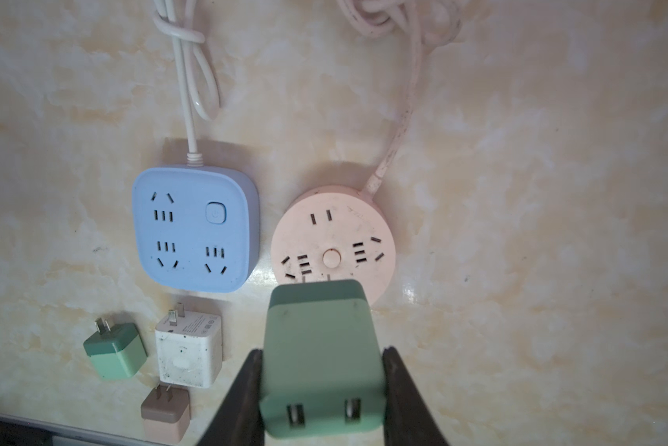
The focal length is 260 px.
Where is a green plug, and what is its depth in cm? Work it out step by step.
Position in the image: (115, 350)
Edges: (102, 319), (127, 377)
Apparent size = sqrt((127 - 102)^2 + (377 - 319)^2) = 63 px
Actual size ≈ 6.1 cm
Distance = focal length * actual size / apparent size = 260 * 6.1 / 63 = 25.2 cm
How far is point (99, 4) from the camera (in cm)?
20.6
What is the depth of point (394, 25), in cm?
18.8
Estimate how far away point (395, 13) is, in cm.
17.7
